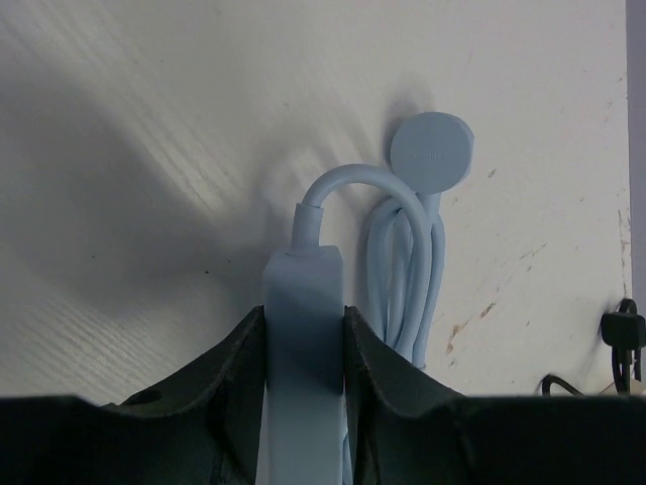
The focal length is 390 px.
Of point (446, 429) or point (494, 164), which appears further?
point (494, 164)

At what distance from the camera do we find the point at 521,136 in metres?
0.24

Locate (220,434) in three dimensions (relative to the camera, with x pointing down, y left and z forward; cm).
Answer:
(3.3, 1.9, 6.8)

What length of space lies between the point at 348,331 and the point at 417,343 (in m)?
0.10

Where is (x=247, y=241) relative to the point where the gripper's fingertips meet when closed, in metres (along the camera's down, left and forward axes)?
(-0.026, 0.026, 0.015)

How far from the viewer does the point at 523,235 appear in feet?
0.92

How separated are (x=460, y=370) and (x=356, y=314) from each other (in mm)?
189

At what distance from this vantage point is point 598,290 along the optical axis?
1.268 ft

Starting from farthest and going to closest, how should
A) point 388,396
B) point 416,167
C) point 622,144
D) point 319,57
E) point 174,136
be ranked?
point 622,144
point 416,167
point 319,57
point 174,136
point 388,396

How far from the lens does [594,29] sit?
0.830 feet

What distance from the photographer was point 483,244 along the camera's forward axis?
256mm

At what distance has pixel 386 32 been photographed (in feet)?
0.56

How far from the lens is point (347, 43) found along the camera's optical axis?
161mm

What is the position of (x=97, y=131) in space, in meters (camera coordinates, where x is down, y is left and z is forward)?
(-0.036, 0.073, 0.123)

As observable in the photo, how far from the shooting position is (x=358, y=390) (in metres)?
0.09

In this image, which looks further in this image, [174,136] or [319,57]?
[319,57]

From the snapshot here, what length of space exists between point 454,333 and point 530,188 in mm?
112

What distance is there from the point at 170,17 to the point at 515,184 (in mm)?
218

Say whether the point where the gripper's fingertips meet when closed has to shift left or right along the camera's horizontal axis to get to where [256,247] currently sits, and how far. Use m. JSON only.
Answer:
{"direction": "left", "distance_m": 0.022}

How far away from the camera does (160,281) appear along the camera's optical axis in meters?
0.15

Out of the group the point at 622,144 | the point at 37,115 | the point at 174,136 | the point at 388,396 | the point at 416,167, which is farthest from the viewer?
the point at 622,144

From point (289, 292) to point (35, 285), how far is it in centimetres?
8.2

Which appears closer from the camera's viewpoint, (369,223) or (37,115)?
(37,115)

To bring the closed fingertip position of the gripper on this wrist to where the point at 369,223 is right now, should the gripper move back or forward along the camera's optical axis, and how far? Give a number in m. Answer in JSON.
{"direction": "forward", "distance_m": 0.048}

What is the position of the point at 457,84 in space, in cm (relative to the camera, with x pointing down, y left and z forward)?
(-8.3, -6.6, 20.1)

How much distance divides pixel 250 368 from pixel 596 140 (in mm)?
317

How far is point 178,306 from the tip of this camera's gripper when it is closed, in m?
0.05
